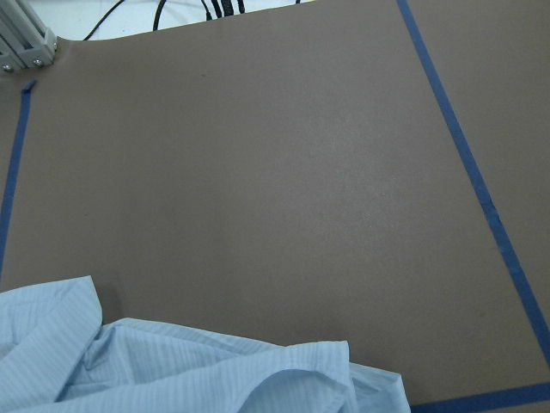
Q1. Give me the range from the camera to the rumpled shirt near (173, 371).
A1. 27.6 cm

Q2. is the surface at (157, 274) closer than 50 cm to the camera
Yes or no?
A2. yes

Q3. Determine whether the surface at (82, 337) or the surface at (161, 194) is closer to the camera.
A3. the surface at (82, 337)

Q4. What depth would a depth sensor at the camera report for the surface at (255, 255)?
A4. 30.9 cm

